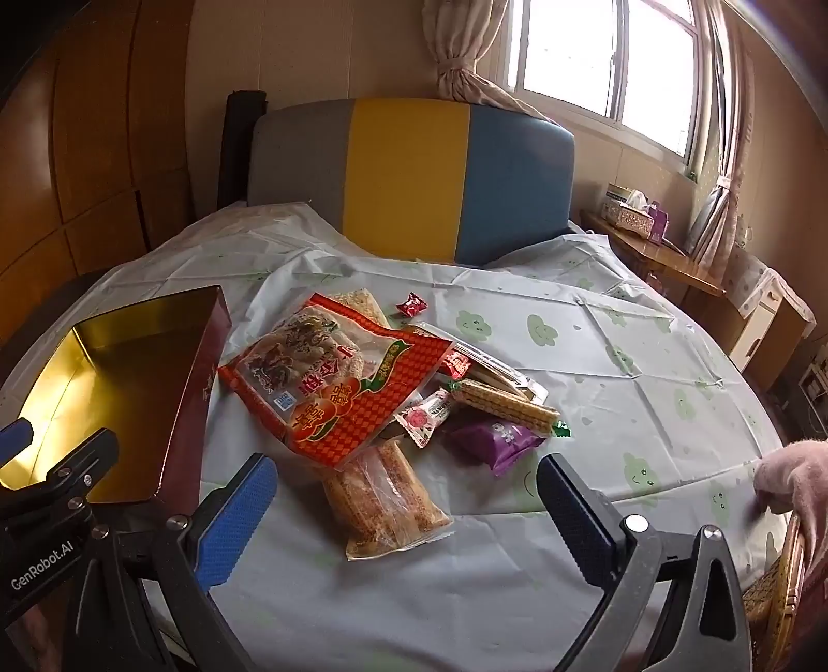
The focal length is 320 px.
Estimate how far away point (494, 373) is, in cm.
30.6
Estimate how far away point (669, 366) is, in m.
0.36
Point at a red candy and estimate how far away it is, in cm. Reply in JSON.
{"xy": [415, 304], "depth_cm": 38.9}
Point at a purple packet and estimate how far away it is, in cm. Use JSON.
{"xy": [498, 442], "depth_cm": 22.1}
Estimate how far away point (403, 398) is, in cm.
22.2
